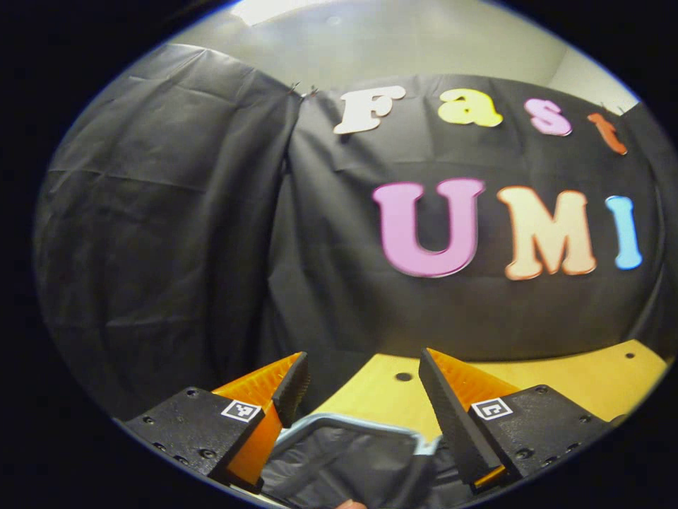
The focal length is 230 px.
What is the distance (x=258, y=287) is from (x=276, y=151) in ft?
1.947

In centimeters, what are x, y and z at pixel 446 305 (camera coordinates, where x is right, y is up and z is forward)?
(31.3, -16.9, 59.3)

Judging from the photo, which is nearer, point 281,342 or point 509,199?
point 509,199

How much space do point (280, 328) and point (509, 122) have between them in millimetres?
1189

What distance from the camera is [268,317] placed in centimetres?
77.0

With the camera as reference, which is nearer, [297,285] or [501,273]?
[501,273]

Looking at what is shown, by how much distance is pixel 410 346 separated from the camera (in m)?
0.657

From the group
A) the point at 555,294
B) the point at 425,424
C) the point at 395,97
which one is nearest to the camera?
the point at 425,424

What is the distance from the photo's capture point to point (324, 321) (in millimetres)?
776

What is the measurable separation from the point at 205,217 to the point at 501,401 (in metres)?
0.715

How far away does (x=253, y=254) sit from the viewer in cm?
73.7

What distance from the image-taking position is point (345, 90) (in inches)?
32.23

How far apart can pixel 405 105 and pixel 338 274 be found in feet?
2.479

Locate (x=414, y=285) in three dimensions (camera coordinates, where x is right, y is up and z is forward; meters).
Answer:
(0.222, -0.103, 0.632)

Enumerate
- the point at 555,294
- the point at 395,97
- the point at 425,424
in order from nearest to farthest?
the point at 425,424 < the point at 555,294 < the point at 395,97

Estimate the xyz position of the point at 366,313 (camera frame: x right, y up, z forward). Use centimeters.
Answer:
(8.6, -22.0, 71.4)

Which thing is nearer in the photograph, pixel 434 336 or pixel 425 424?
pixel 425 424

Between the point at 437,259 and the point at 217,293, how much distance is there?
2.156 feet

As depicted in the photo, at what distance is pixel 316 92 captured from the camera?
87.7cm

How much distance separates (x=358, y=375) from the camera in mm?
565

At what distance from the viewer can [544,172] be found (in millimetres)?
431

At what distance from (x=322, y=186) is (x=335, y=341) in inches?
24.77

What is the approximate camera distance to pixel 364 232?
2.282ft
